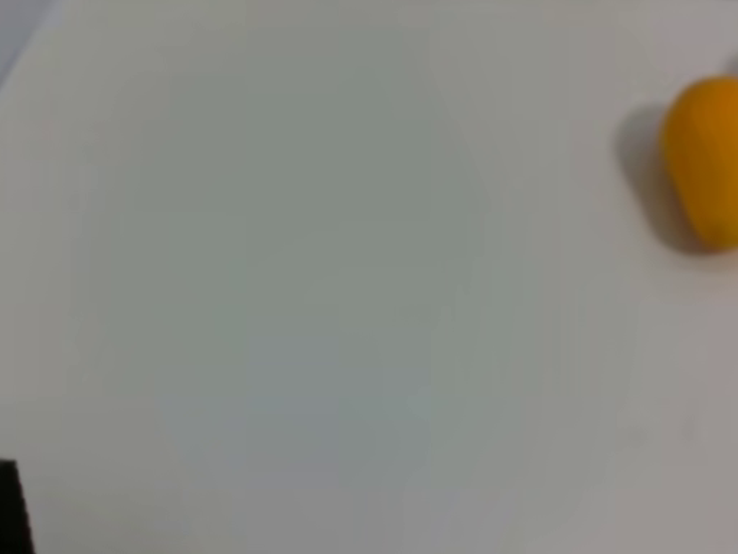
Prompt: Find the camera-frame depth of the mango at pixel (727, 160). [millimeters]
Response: 448 mm

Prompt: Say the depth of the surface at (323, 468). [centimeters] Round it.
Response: 39 cm

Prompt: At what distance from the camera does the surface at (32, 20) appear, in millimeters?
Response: 586 mm

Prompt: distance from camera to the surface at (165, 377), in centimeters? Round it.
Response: 42 cm

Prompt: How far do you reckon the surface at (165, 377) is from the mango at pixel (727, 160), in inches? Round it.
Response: 12 in

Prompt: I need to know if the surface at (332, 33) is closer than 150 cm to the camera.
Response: Yes

